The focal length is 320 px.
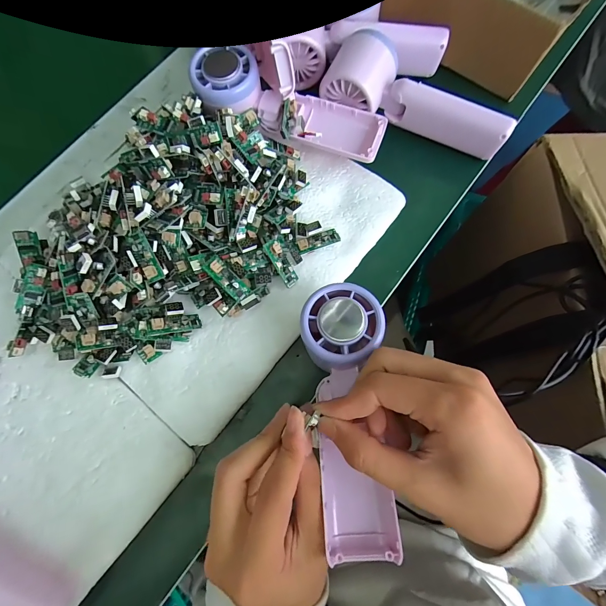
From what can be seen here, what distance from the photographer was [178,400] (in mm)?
246

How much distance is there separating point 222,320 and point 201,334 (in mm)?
20

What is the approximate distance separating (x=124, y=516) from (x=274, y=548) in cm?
12.6

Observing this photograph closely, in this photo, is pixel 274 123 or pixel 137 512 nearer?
pixel 137 512

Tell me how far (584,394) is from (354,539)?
0.22m

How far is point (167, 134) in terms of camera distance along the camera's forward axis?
0.823 ft

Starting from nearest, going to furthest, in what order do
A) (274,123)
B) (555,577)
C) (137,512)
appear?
(555,577) < (137,512) < (274,123)

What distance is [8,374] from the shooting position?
0.829 feet

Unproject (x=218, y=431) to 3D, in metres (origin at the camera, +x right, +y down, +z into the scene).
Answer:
(-0.064, 0.097, 0.244)

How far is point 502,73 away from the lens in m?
0.30

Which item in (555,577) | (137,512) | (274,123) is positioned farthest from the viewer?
(274,123)

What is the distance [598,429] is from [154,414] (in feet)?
1.12

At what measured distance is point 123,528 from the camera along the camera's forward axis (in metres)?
0.23

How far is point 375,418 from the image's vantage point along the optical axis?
19.1 cm

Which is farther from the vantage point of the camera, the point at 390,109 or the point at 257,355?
the point at 390,109

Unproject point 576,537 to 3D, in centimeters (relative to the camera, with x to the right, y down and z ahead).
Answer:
(13.0, 11.1, 15.3)

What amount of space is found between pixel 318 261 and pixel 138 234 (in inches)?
5.44

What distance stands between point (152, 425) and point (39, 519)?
3.71 inches

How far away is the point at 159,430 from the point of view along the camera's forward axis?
0.24 meters

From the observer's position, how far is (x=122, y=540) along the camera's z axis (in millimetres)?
225

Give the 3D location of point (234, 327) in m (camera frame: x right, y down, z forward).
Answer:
(-0.055, 0.020, 0.259)

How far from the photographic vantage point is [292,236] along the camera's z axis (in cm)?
26.9

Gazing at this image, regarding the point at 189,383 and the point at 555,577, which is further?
the point at 189,383
